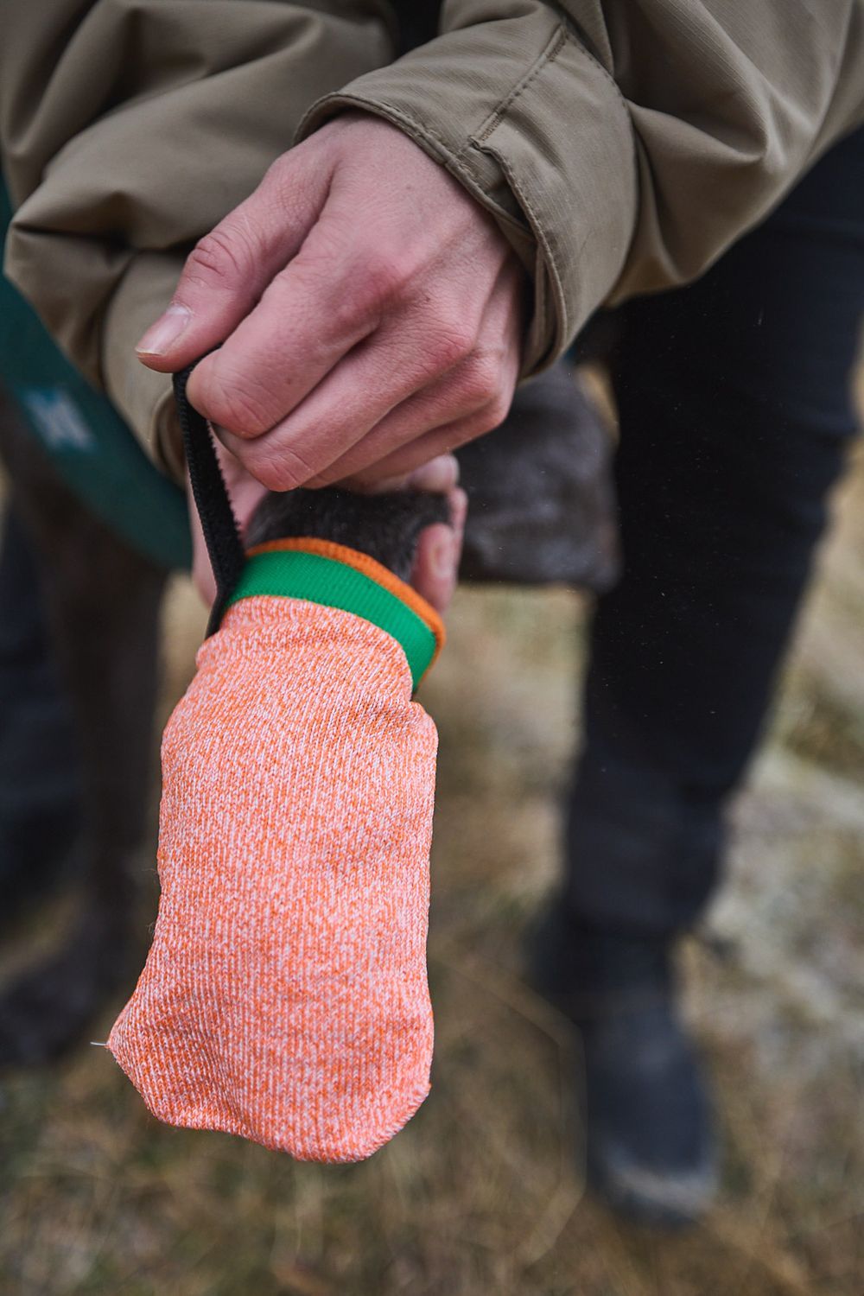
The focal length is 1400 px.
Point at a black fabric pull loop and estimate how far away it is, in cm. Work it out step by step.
Location: (210, 502)
Endpoints: (184, 370), (215, 632)
Apparent span = sqrt((215 - 184)^2 + (632 - 370)^2) = 264 px
Physical span ≈ 7.9 cm
Distance from the camera = focal length * physical span / apparent span = 1400 * 7.9 / 264 = 41.9 cm
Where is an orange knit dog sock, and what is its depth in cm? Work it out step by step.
Location: (295, 866)
Endpoints: (269, 1146), (326, 544)
Apparent span = sqrt((326 - 269)^2 + (1146 - 544)^2) = 605 px
Physical span ≈ 15.9 cm
Distance from the camera = focal length * physical span / apparent span = 1400 * 15.9 / 605 = 36.8 cm
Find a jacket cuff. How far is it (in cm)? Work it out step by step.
Location: (522, 153)
Endpoints: (441, 36), (613, 285)
Apparent span = sqrt((613 - 441)^2 + (285 - 36)^2) = 303 px
Physical span ≈ 9.0 cm
Distance from the camera = focal length * physical span / apparent span = 1400 * 9.0 / 303 = 41.6 cm
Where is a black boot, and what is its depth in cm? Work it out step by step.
Location: (631, 1070)
Endpoints: (561, 902), (680, 1226)
Apparent span = sqrt((680 - 561)^2 + (1226 - 902)^2) = 345 px
Physical span ≈ 21.6 cm
Distance from the camera = focal length * physical span / apparent span = 1400 * 21.6 / 345 = 87.7 cm
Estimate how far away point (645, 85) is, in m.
0.442
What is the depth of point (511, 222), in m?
0.415
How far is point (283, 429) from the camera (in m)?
0.408
